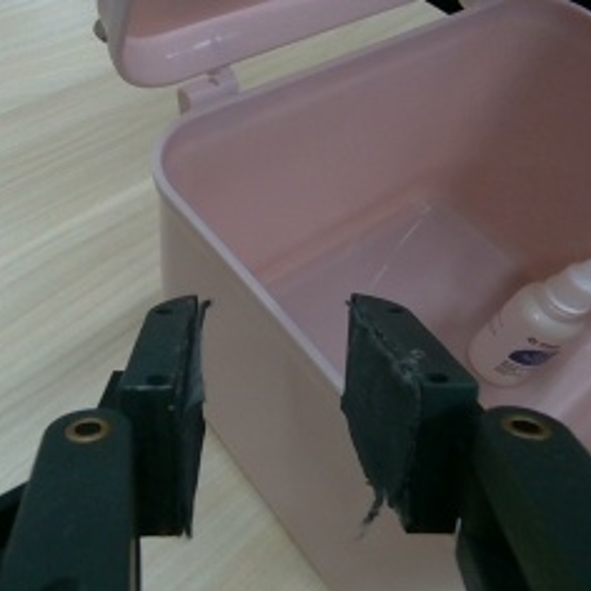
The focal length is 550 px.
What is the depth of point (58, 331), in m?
0.263
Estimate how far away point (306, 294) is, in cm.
28.9
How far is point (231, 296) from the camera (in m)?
0.144
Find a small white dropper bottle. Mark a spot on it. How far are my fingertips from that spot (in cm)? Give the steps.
Where the fingertips would meet: at (278, 337), depth: about 11.4 cm
Small white dropper bottle: at (537, 324), depth: about 23.6 cm
Forward = object depth - fingertip depth = 23.6 - 11.4 = 12.2 cm
Right of the fingertips: about 12.4 cm
Down from the fingertips: about 0.3 cm
Total distance = sqrt(forward^2 + right^2 + down^2) = sqrt(12.2^2 + 12.4^2 + 0.3^2) = 17.4 cm
